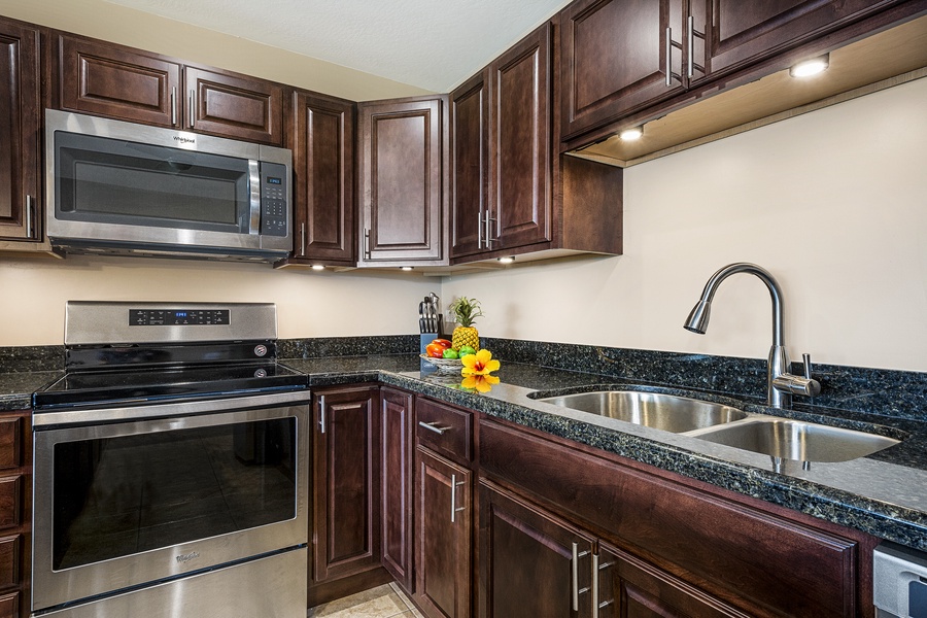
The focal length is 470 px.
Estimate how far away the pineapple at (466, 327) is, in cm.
213.1
